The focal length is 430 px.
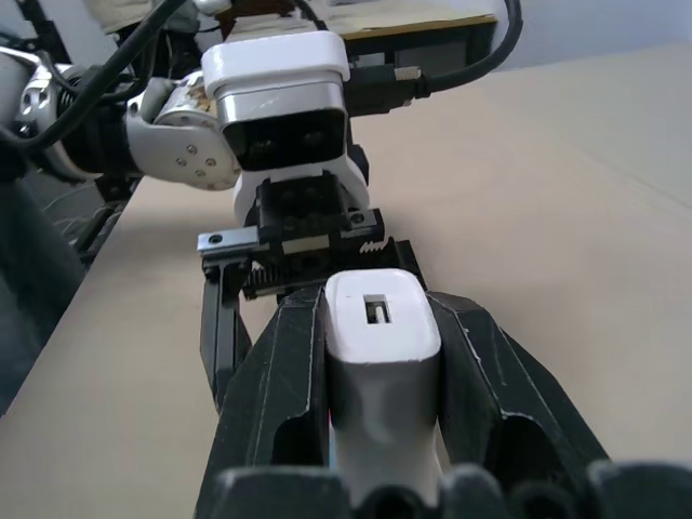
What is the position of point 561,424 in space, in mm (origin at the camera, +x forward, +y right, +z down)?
(59, 31, 23)

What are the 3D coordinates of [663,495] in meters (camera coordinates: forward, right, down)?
(0.046, 0.035, 0.026)

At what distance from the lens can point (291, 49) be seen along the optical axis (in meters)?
0.125

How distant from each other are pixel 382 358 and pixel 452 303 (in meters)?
0.020

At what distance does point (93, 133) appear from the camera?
0.763ft

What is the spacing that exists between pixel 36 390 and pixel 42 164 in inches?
4.87

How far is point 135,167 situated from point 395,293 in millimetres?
213

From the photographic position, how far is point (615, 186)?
11.83 inches

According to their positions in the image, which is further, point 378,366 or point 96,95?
point 96,95

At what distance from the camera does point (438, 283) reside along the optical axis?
228mm

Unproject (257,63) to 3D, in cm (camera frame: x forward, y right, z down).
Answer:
(12.3, -2.4, -5.7)

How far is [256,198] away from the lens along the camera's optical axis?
0.576 feet

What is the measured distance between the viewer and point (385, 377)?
0.247 ft

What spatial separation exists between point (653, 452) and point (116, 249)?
31.4 cm

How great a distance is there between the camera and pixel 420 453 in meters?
0.086

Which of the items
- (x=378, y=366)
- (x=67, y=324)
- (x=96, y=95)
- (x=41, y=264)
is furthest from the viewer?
(x=41, y=264)

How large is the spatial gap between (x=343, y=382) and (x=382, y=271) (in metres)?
0.029

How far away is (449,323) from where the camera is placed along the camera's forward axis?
0.079 m

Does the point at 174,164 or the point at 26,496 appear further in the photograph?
the point at 174,164

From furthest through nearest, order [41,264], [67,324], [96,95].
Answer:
[41,264] > [67,324] > [96,95]

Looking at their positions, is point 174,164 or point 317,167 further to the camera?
point 174,164

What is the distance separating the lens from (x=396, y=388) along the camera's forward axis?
0.077 metres
